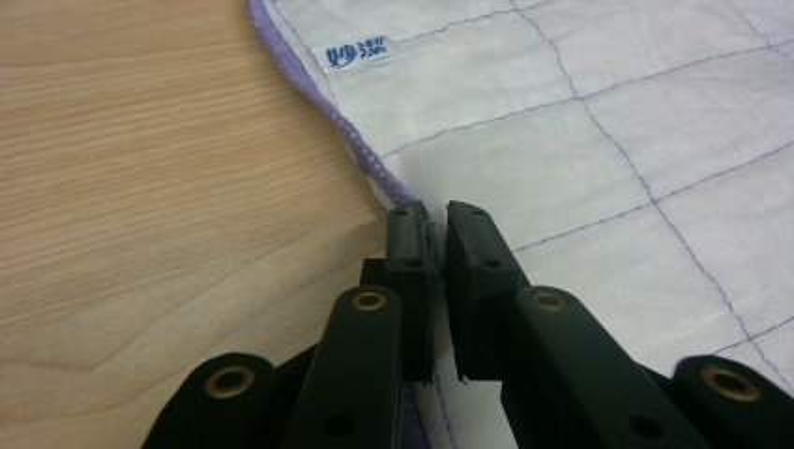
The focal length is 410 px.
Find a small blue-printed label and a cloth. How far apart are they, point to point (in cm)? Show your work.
Small blue-printed label: pixel (367, 51), depth ≈ 14.7 cm
Cloth: pixel (588, 116), depth ≈ 14.4 cm
Difference across the image ≈ 8.3 cm
Depth difference = 14.7 − 14.4 = 0.3 cm
Total distance = √(difference across the image² + depth difference²) = √(8.3² + 0.3²) = 8.3 cm
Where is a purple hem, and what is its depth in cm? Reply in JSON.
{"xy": [276, 45], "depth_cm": 14.3}
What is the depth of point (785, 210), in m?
0.132
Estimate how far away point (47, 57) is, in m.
0.134
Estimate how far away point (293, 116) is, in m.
0.132
